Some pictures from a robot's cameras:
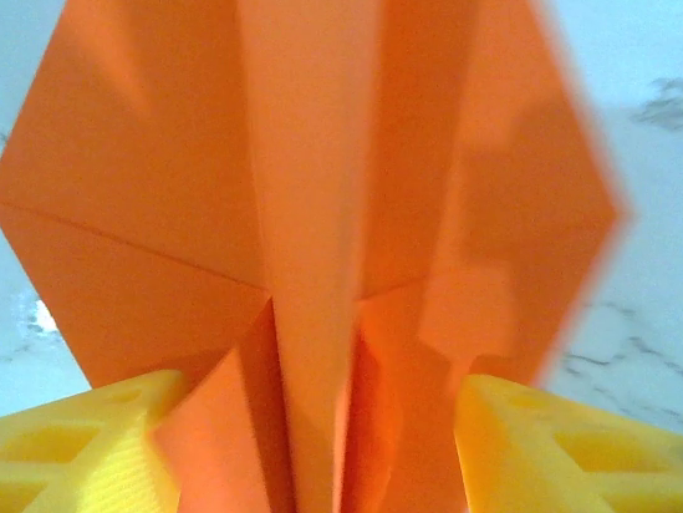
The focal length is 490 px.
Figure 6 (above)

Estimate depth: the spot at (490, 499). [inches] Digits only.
3.1

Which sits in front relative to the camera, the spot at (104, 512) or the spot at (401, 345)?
spot at (104, 512)

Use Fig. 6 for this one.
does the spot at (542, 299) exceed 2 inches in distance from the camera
Yes

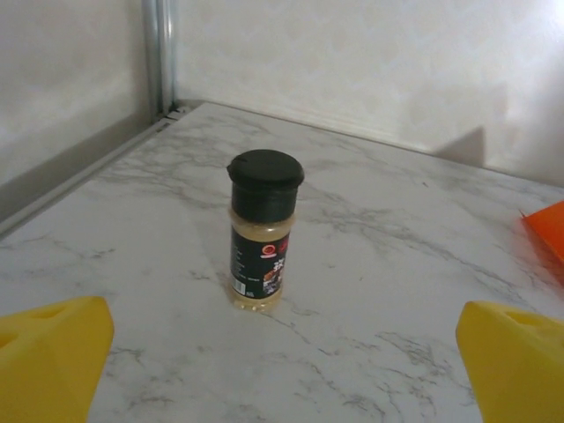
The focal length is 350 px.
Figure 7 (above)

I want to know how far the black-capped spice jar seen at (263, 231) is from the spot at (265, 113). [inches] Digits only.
14.8

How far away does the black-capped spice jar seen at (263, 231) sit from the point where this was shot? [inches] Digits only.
7.5

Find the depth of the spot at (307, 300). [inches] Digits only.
9.9

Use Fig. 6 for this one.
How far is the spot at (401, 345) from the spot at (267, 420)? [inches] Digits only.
1.2

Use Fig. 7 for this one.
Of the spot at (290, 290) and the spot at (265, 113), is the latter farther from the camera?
Yes

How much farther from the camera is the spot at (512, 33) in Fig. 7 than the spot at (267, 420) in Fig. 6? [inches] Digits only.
11.9

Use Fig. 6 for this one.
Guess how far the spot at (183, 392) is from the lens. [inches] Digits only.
3.4

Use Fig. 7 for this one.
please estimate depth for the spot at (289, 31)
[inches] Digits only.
18.0

